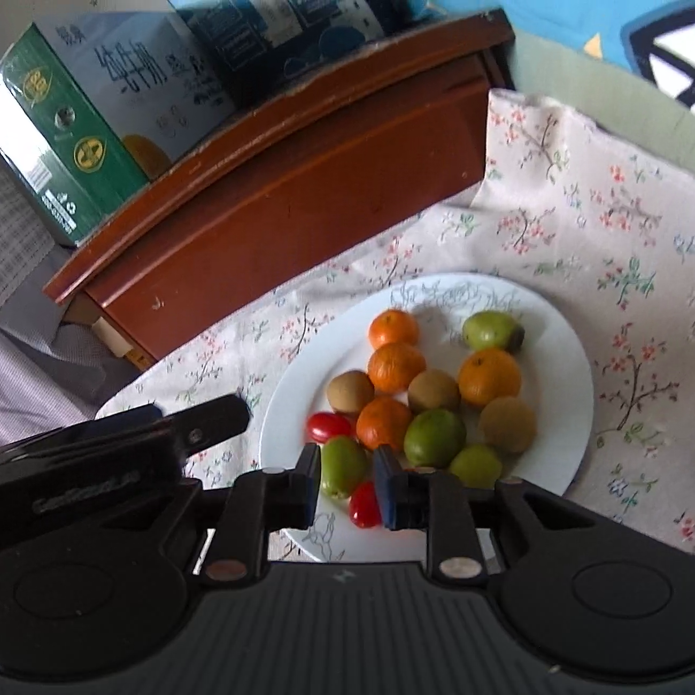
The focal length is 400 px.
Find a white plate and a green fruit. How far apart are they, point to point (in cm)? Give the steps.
White plate: at (557, 375), depth: about 18.8 cm
Green fruit: at (435, 435), depth: about 18.3 cm
Offset in the image plane: about 7.4 cm
Depth offset = 18.8 - 18.3 = 0.5 cm
Straight-line distance = sqrt(offset in the image plane^2 + depth offset^2) = sqrt(7.4^2 + 0.5^2) = 7.4 cm
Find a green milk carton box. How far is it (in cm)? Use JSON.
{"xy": [40, 119], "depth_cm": 20.9}
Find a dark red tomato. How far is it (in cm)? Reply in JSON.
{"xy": [364, 512], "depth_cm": 18.6}
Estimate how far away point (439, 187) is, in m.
0.32
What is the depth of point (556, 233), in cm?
25.8
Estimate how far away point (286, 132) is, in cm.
25.9
